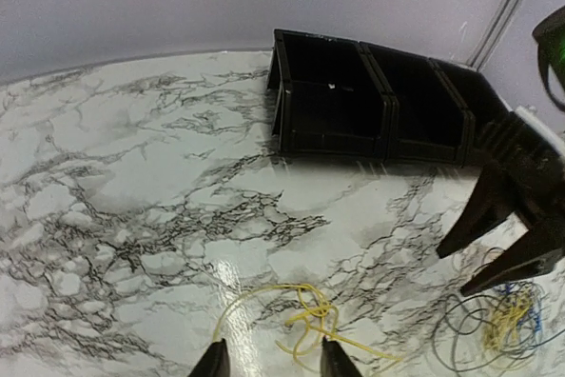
(1) If the hand sits mid-frame, which side of it, left or right, has less room to spare because of the marble? Return JSON.
Solution: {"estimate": "left"}
(2) From the wrist camera's view, if the gripper slides left, is it moving toward or away from the marble? Return JSON.
Solution: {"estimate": "toward"}
(3) Does hugging the left side of the frame give less or more clearance from the black three-compartment bin @ (375, 102) than hugging the right side? Return JSON.
Solution: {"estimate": "more"}
